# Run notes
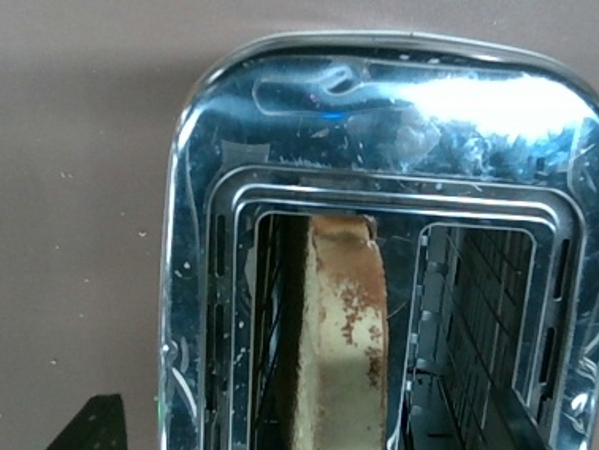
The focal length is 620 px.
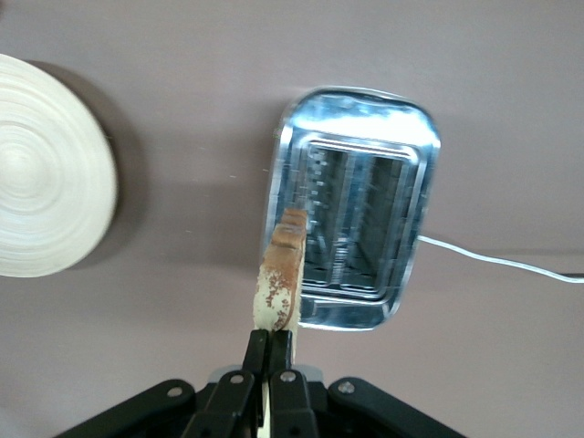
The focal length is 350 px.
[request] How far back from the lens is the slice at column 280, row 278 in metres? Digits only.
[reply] 0.158
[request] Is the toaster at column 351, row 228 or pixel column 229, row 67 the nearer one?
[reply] toaster at column 351, row 228
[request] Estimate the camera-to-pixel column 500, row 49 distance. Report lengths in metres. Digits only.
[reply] 0.468
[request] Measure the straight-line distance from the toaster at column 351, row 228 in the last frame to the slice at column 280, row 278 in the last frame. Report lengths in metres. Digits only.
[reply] 0.205
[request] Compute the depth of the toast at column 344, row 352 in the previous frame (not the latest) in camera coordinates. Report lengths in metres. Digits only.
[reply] 0.166
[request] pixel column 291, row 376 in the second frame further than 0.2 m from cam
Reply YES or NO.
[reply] NO
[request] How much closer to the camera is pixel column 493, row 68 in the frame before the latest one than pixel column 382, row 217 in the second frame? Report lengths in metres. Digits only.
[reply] 0.202
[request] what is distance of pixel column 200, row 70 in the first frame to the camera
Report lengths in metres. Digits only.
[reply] 0.360
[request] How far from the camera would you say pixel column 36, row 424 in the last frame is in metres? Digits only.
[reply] 0.642
